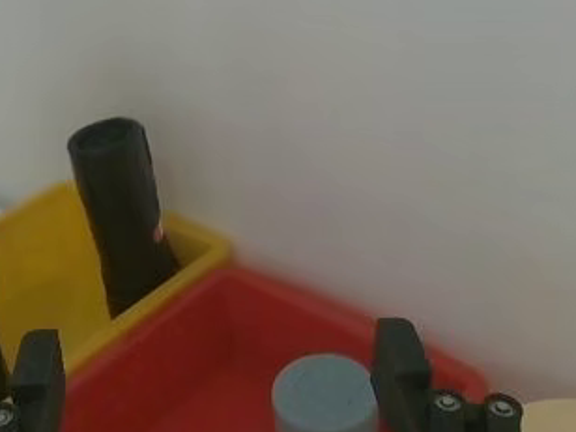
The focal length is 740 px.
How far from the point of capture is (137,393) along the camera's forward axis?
1.374 feet

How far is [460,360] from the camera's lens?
1.382ft

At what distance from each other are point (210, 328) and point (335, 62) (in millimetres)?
182

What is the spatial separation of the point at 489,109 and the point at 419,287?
0.382 feet

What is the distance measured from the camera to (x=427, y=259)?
1.328 feet

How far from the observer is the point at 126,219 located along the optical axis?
0.43 meters

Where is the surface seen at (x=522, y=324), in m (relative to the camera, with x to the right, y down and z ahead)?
(0.117, 0.055, 0.389)

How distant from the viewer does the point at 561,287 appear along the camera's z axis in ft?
1.20

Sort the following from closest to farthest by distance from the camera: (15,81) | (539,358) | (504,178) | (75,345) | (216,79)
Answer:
(504,178), (539,358), (216,79), (75,345), (15,81)

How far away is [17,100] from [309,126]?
0.29 m

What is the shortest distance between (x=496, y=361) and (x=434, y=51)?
17.2cm

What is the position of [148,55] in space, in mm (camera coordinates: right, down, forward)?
(-89, -102, 459)

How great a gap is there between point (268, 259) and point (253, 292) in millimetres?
39

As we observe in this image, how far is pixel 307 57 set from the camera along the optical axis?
0.39 meters

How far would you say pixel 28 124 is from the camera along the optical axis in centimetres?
58.5

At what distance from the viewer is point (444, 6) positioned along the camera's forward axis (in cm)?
32.6

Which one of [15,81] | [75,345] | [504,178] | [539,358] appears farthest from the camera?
[15,81]

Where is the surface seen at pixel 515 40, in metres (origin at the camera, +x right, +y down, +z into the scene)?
(0.092, -0.072, 0.315)

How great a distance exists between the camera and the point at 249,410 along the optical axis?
44.6 cm

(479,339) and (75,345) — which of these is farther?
(75,345)

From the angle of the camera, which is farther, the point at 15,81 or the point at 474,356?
the point at 15,81

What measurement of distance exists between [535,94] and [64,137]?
36.7 centimetres

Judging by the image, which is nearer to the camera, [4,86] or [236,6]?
[236,6]
